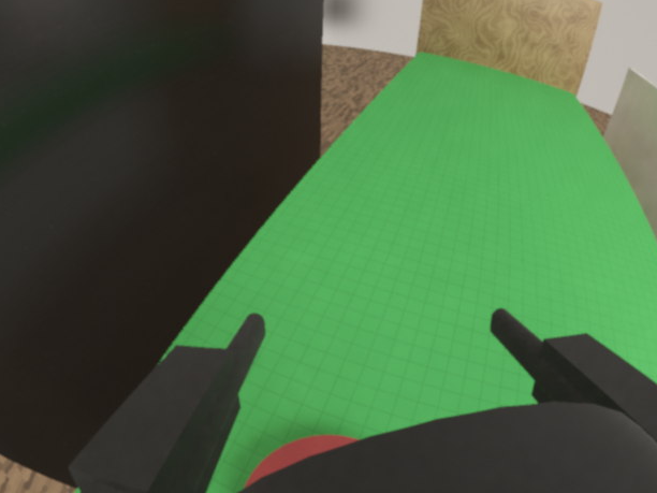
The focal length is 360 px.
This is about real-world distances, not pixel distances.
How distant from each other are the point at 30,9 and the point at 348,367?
0.561 metres

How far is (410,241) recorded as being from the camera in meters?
0.362

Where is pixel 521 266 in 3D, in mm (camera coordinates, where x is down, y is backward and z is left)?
(22, -336, -200)

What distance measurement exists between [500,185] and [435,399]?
325 mm

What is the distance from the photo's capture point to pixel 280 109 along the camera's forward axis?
1013 millimetres

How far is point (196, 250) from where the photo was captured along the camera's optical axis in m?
0.834

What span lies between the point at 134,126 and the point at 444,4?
3.002ft

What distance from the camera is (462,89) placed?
73.5 centimetres

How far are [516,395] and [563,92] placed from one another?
1.008 meters

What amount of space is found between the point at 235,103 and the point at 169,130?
22.7cm

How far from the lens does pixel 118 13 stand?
0.409 metres

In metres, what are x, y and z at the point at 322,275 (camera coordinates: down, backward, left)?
(0.026, -0.327, 0.005)

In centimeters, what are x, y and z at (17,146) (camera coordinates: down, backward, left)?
(-13.1, -34.1, 41.9)

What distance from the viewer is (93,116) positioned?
1.478 ft

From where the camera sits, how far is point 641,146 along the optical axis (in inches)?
25.72

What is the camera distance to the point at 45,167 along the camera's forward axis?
39.6 cm

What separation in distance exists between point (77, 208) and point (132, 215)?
13.0 cm

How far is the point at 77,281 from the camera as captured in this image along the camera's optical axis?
50.7cm
